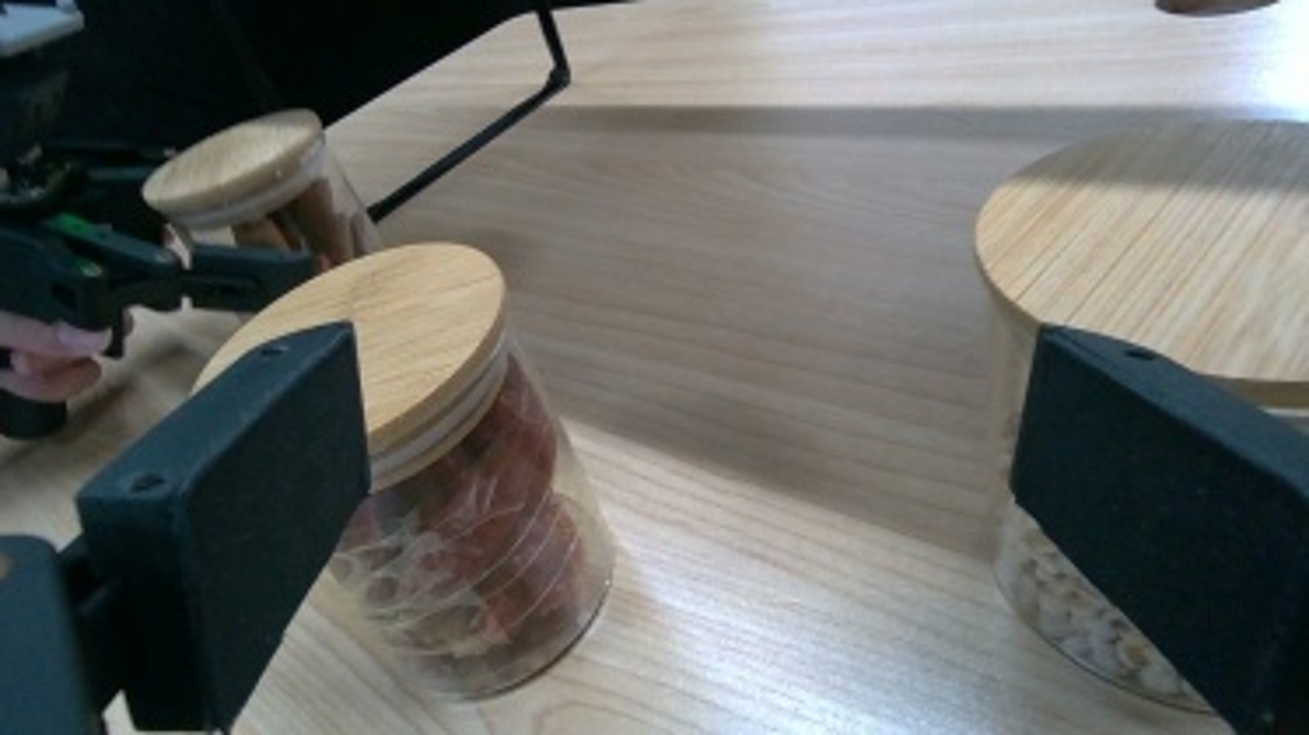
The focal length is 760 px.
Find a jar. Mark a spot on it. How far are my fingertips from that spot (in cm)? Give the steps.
Where the fingertips would meet: at (680, 372), depth ≈ 11.2 cm
Jar: at (470, 568), depth ≈ 15.4 cm
Ahead = object depth − fingertip depth = 15.4 − 11.2 = 4.2 cm
Right of the fingertips ≈ -3.9 cm
Down from the fingertips ≈ 4.3 cm
Straight-line distance = √(ahead² + right² + down²) = √(4.2² + (-3.9)² + 4.3²) = 7.2 cm
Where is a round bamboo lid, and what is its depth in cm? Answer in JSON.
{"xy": [1170, 236], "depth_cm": 11.4}
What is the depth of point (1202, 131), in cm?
13.2
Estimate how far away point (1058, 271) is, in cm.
11.4
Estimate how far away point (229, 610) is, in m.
0.07
